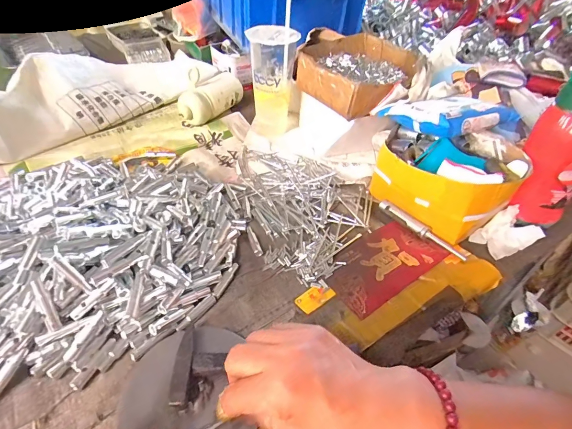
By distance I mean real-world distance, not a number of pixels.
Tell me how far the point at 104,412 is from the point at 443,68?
721 millimetres

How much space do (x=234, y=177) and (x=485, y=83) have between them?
470mm

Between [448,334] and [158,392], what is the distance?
656 mm

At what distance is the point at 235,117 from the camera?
680 mm

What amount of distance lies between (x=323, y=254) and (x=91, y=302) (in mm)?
266

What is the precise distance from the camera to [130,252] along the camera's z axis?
36.3 cm

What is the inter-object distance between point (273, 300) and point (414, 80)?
39.8 cm

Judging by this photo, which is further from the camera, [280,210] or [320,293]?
[280,210]

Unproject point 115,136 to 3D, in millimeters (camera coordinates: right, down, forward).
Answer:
(-328, -150, 628)

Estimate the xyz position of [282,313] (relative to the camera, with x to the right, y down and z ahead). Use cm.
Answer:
(-0.4, 11.1, 36.8)

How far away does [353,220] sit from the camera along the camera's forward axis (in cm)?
47.0

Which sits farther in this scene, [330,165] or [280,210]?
[330,165]

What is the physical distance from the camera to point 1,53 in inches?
33.23

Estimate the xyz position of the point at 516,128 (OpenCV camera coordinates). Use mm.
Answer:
(375, -140, 532)

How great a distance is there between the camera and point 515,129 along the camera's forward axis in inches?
21.06

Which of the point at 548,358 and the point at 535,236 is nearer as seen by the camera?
the point at 535,236

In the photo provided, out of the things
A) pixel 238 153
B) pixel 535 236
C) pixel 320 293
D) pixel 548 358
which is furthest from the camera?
pixel 548 358

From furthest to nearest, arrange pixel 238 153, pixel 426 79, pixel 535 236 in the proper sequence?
pixel 238 153
pixel 426 79
pixel 535 236

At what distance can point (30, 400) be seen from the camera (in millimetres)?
303

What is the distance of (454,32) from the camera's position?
0.612 m

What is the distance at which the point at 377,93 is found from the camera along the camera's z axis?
0.491 metres

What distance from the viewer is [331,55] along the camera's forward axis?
1.992 ft

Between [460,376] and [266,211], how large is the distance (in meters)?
0.658
